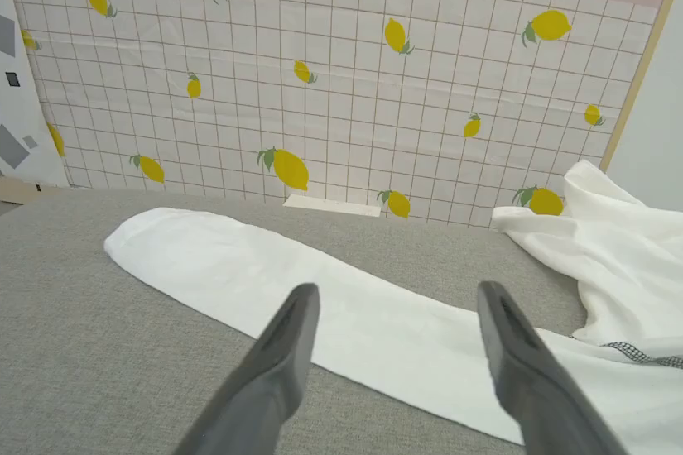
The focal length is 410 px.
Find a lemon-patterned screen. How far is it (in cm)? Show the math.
Position in the image: (352, 92)
Endpoints: (40, 104), (623, 104)
Size in pixels = 623 − 40 = 583 px
Actual size ≈ 127.4 cm
Depth = focal length × actual size / size in pixels = 410 × 127.4 / 583 = 89.6 cm
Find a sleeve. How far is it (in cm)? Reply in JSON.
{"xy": [352, 315], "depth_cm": 28.0}
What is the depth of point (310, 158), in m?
0.927
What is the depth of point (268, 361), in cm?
8.1
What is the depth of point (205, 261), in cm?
32.2
